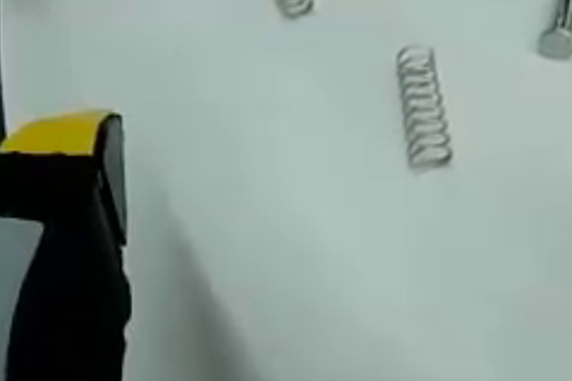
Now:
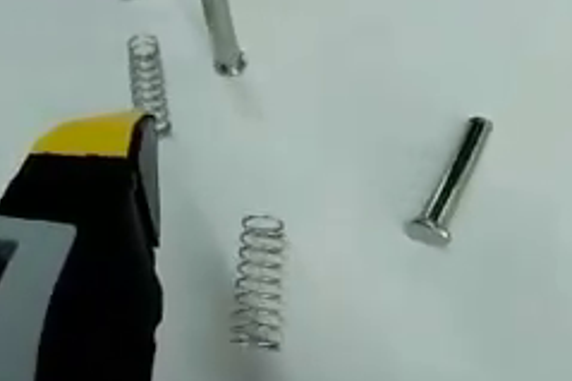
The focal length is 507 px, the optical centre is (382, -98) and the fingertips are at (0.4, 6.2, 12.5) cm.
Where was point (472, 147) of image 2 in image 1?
out of view
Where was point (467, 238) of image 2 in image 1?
out of view
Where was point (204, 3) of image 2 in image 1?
out of view
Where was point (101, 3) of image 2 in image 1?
out of view
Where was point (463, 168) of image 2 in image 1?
out of view
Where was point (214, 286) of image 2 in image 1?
[364, 129]
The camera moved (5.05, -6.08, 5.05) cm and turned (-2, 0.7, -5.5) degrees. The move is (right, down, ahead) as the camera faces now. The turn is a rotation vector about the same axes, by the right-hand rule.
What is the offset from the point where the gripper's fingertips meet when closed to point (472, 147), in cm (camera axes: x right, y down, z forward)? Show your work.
Match in image 1: out of view, so can't triangulate
Estimated depth ≈ 18.9 cm
Right of the camera ≈ 3.7 cm
Down from the camera ≈ 10.1 cm
Offset = (right, down, depth) − fingertips = (3.7, 10.1, 18.9) − (0.4, 6.2, 12.5) = (3.3, 3.9, 6.4) cm
Between the fingers? no
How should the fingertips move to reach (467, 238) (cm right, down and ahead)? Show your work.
Match in image 1: out of view, so can't triangulate
Estimated depth ≈ 15.9 cm
Right of the camera ≈ 3.2 cm
Down from the camera ≈ 12.7 cm
Offset = (right, down, depth) − fingertips = (3.2, 12.7, 15.9) − (0.4, 6.2, 12.5) = (2.8, 6.5, 3.4) cm
Between the fingers? no
